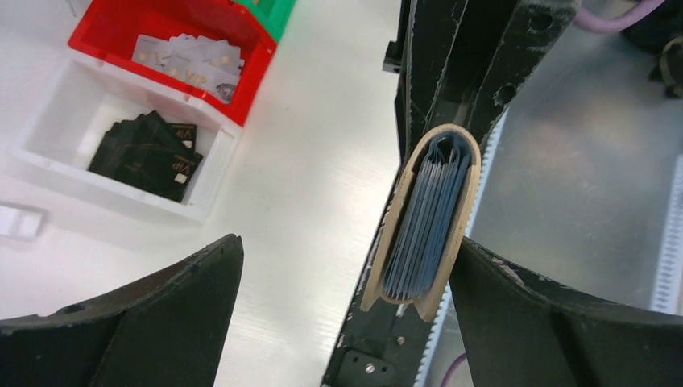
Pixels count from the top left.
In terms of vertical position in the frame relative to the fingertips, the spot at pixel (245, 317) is further down.
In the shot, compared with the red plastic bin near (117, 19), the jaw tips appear lower.
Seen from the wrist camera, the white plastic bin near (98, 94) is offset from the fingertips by 28.8cm to the left.
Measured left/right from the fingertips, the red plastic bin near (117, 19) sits 25.3cm to the left.
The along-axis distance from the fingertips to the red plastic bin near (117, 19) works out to 31.7cm.
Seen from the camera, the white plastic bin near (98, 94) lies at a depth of 40.4cm.
